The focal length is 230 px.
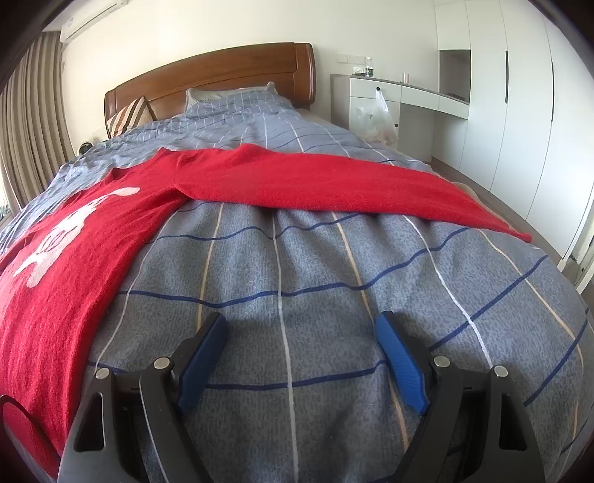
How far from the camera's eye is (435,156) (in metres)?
1.922

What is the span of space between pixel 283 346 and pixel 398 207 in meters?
0.119

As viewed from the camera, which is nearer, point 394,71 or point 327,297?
point 327,297

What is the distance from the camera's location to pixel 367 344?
3.64 inches

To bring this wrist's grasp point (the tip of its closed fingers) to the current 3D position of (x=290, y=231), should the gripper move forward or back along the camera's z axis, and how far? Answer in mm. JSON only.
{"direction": "forward", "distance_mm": 24}

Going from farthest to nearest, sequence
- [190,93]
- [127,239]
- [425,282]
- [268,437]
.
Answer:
[190,93] → [127,239] → [425,282] → [268,437]

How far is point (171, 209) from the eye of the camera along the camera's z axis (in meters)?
0.181

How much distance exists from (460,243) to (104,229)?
11.25 inches

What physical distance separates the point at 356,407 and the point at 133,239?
178 mm

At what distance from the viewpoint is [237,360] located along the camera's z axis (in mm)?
85

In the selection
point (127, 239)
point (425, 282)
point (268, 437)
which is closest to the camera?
point (268, 437)

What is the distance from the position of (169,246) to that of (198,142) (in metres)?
0.393

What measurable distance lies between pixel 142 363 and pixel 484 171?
217.3cm

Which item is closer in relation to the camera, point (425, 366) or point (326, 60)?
point (425, 366)

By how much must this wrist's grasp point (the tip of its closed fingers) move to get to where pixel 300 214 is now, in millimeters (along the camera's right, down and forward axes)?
(-1, -66, 38)

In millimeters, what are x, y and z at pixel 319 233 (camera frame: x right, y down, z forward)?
(13, -14, 149)

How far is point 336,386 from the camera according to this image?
0.250ft

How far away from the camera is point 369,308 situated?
108 mm

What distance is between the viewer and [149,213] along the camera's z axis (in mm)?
168

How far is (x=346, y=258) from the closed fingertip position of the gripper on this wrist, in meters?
0.043

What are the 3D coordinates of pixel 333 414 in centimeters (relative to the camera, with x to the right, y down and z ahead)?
(1.2, 5.8, 6.8)

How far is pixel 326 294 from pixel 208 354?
6.3cm

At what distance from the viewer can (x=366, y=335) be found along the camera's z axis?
9.6 cm

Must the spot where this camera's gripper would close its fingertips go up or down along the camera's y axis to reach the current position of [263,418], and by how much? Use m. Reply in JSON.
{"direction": "down", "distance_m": 0.022}

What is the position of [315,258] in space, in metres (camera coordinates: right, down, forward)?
(0.009, 0.002, 0.132)

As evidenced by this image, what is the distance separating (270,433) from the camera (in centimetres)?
6.2

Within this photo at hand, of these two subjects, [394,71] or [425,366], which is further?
[394,71]
